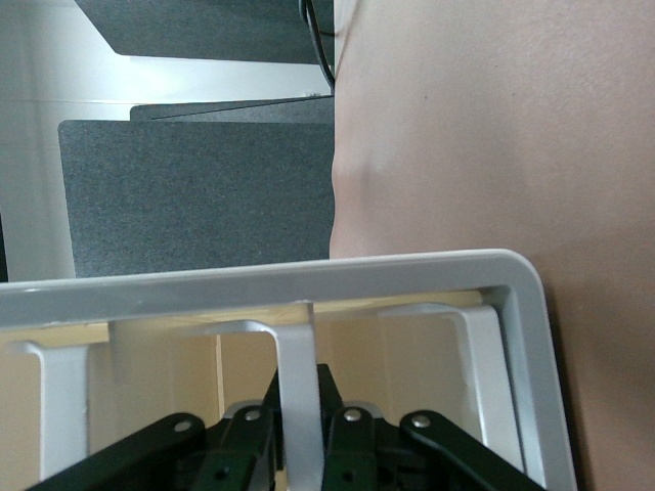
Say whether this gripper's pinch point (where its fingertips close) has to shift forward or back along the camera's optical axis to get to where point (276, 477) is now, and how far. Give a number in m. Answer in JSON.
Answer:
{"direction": "back", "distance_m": 0.037}

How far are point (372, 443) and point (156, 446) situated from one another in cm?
5.6

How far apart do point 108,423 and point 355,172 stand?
13.53 inches

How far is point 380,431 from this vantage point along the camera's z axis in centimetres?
11.9

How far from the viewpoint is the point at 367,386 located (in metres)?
0.201

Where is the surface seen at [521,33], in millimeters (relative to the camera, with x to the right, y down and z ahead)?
(74, -84, 152)

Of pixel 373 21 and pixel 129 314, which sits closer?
pixel 129 314

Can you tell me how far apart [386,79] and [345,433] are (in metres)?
0.279

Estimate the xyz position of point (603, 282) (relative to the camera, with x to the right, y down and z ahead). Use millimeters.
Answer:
(83, 10, 120)

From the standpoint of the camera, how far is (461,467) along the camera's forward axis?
95mm

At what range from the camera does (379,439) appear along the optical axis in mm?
114

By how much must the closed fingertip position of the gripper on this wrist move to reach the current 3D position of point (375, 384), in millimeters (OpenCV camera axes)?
(33, 5, 35)

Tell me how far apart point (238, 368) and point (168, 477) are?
0.082 m

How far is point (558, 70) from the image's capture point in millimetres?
134

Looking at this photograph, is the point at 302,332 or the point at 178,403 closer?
the point at 302,332

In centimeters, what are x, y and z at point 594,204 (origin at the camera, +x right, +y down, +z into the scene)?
(8.2, -1.4, 12.2)

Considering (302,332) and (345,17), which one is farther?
(345,17)

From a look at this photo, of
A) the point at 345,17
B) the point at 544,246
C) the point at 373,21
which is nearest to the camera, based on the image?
the point at 544,246

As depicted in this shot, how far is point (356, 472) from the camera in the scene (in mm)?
87

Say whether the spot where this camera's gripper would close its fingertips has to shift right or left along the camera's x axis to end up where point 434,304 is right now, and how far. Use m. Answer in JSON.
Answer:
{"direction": "right", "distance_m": 0.047}

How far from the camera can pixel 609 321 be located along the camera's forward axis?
0.388ft

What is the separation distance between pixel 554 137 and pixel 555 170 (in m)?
0.011

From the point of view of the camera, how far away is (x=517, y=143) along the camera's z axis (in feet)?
0.516

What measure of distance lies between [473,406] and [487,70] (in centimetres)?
14.2

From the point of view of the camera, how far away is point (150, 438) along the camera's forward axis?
0.105 meters

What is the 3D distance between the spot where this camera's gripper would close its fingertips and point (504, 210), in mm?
115

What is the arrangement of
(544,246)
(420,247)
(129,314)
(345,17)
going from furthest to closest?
(345,17) → (420,247) → (544,246) → (129,314)
